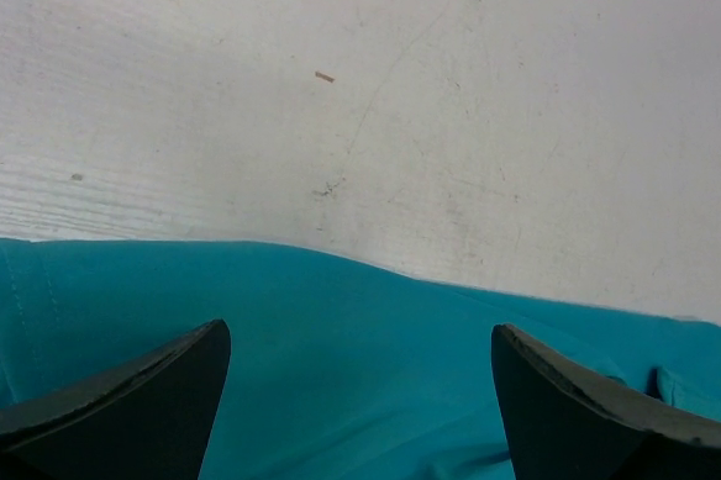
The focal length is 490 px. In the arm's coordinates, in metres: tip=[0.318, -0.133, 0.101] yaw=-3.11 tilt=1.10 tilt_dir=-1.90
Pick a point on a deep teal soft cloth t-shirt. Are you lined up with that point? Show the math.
Deep teal soft cloth t-shirt: at (357, 449)
Going straight down, the gripper lands at: (281, 329)
Gap right in the image ~ 0.042 m
Gap up in the image ~ -0.056 m
Image right, in the arm's axes = (cos(yaw), sin(yaw)) = (cos(-3.11), sin(-3.11)) = (-1.000, -0.032)
Image up, in the arm's axes = (-sin(yaw), cos(yaw)) = (0.032, -1.000)
Move = gap right * image right + gap up * image up = 0.042 * (-1.000, -0.032) + (-0.056) * (0.032, -1.000) = (-0.044, 0.055) m
Target = tip + move = (0.318, -0.133) + (-0.044, 0.055) = (0.274, -0.078) m
Length of the move = sqrt((-0.044)**2 + 0.055**2) = 0.070 m
Lined up (within 0.02 m)? 0.070 >= 0.02, so no
